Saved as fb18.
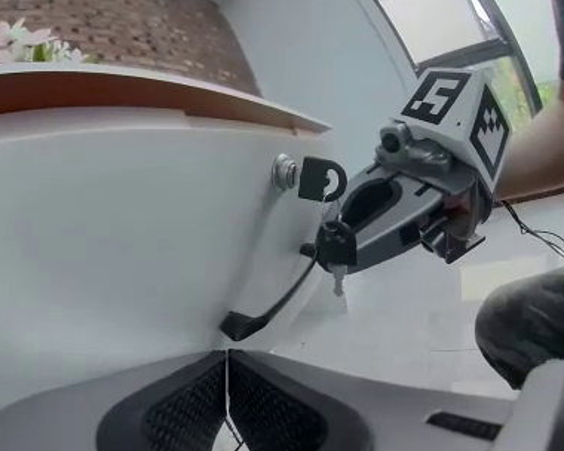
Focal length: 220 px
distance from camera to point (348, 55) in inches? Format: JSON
{"estimate_in": 60.8}
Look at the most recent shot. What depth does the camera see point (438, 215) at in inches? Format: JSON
{"estimate_in": 6.6}
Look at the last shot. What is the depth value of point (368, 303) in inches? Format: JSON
{"estimate_in": 35.5}
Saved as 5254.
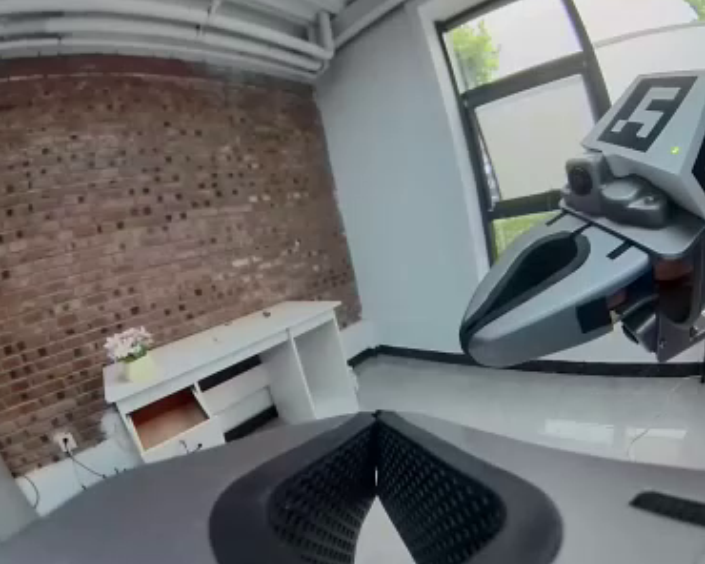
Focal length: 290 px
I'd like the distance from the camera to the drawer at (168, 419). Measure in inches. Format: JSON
{"estimate_in": 43.8}
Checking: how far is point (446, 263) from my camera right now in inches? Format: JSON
{"estimate_in": 79.7}
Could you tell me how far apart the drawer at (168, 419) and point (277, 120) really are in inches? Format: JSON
{"estimate_in": 84.2}
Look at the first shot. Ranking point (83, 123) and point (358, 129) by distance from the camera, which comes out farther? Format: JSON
{"estimate": "point (358, 129)"}
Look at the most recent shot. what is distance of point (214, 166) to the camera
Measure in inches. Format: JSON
{"estimate_in": 69.9}
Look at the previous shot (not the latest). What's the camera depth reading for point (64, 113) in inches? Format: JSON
{"estimate_in": 6.8}
